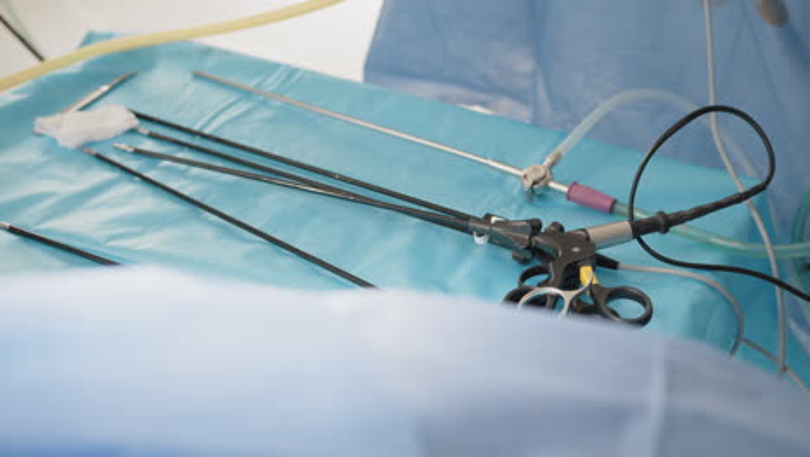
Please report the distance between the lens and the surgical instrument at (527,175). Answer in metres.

0.796

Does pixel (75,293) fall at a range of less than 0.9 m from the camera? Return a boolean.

true

